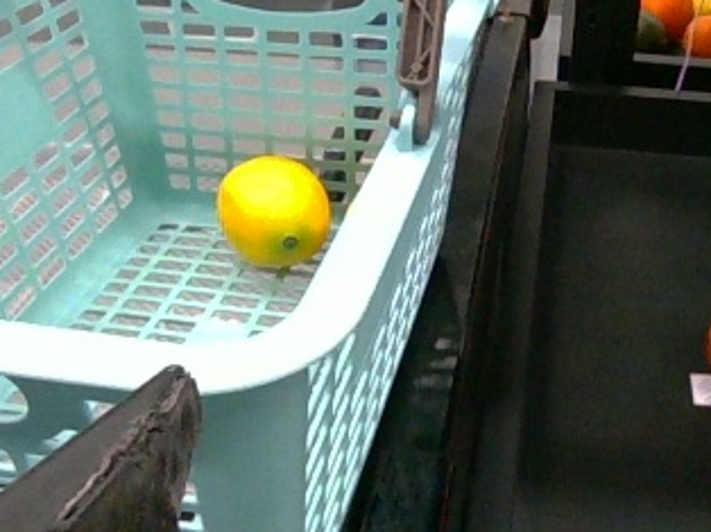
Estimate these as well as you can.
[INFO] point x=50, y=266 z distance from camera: 536 mm
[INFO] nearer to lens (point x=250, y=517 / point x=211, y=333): point x=250, y=517
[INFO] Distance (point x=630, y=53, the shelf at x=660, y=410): 464 mm
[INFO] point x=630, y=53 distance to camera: 959 mm
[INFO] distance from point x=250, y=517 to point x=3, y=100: 315 mm
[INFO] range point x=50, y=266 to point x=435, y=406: 235 mm
